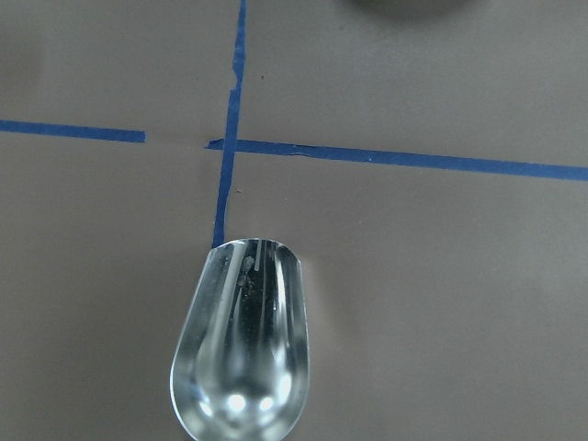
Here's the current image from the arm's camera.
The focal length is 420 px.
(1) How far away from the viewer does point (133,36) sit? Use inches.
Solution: About 14 in from the camera.
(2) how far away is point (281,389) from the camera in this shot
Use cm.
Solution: Estimated at 32 cm.
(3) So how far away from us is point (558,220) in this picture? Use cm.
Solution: Approximately 32 cm.
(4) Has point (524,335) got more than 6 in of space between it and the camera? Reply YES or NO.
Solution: YES.
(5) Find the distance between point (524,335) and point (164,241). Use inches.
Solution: Around 11 in.
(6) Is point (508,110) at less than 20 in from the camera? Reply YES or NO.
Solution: YES.
